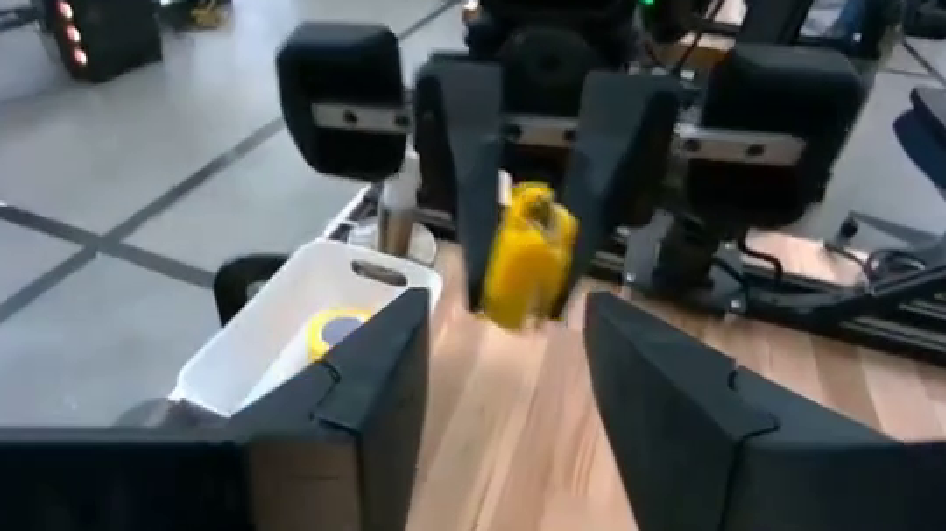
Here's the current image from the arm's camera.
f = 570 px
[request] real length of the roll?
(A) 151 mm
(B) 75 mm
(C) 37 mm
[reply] (C) 37 mm
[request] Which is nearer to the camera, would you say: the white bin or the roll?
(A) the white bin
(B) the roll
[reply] (B) the roll
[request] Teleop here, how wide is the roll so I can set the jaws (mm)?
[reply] 19 mm.
